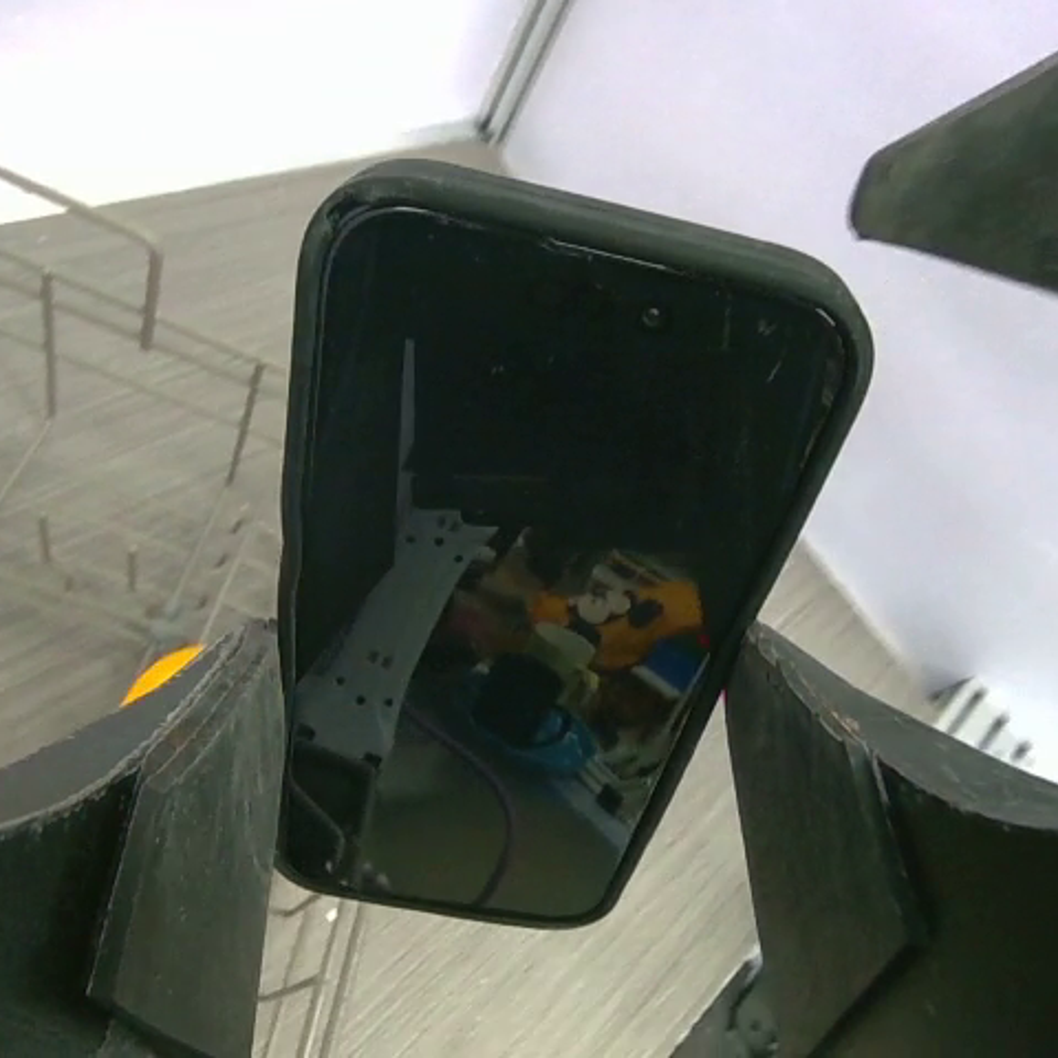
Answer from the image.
(1) open gripper how much for the phone? No need to be exact.
Solution: 73 mm
(2) What's the camera's distance to the phone? No need to be exact.
Solution: 114 mm
